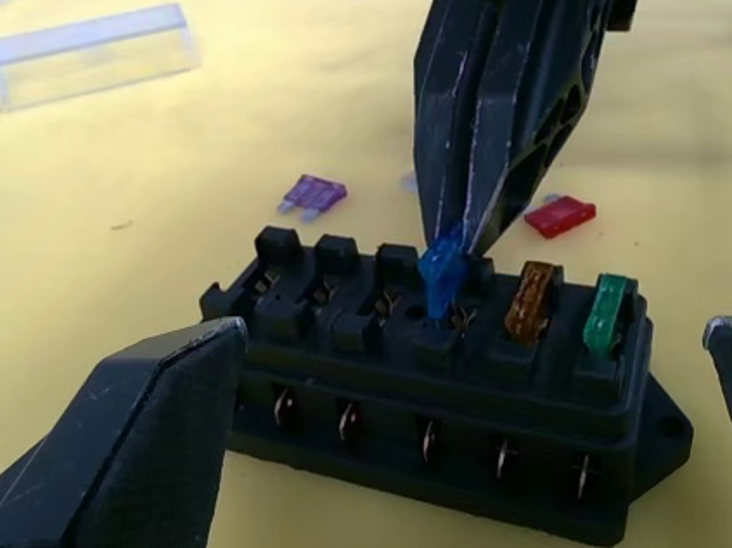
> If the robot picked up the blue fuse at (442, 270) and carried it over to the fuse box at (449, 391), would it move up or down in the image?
down
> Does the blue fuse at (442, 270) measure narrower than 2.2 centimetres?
yes
